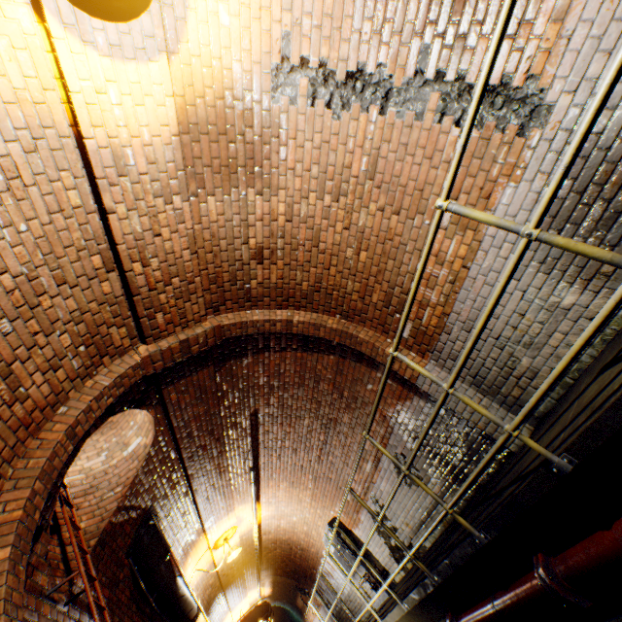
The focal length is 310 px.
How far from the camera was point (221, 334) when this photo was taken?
4.50 metres

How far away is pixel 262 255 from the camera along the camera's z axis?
422cm

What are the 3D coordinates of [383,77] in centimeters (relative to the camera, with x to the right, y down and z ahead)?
(69, -224, 298)

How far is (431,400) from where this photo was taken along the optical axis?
4352mm

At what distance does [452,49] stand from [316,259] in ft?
8.21

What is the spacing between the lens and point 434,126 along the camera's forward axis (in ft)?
9.78

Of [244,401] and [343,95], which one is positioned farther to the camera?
[244,401]

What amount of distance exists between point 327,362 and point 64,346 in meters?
3.57

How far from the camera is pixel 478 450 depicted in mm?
4094

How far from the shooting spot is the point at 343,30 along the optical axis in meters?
2.87

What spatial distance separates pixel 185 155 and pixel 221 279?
156cm

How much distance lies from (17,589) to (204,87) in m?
4.32

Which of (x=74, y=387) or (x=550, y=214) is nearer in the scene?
(x=550, y=214)

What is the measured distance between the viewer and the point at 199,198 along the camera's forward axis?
3.54m

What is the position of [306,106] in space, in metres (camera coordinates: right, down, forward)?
(-0.05, -2.13, 3.24)

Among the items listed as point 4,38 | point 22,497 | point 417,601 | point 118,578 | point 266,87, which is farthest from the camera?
point 118,578

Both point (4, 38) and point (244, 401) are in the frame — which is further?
point (244, 401)

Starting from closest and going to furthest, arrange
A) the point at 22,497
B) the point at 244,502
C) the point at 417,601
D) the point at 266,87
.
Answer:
1. the point at 22,497
2. the point at 266,87
3. the point at 417,601
4. the point at 244,502

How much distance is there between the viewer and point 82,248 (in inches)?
116

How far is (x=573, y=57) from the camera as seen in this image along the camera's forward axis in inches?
87.6

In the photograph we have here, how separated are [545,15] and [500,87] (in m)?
0.46

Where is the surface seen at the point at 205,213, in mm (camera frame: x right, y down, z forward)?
(-1240, -1149, 3658)

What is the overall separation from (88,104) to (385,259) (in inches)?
127
